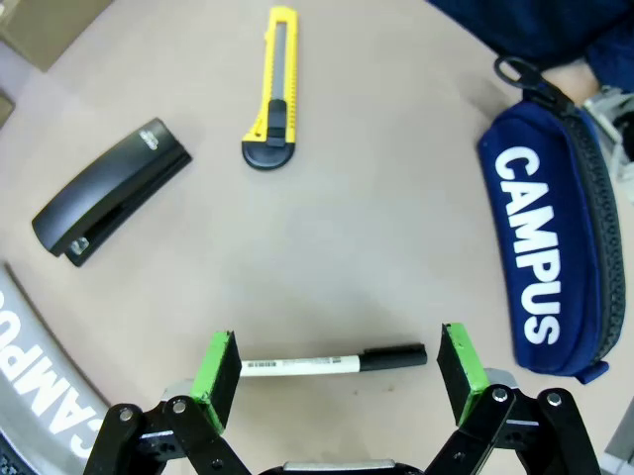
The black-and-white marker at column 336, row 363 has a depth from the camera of 24 cm.
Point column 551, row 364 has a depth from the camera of 22 cm.
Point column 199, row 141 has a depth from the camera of 25 cm.
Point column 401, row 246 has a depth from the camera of 26 cm.
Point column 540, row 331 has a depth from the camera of 24 cm.
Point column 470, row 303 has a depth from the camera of 26 cm.
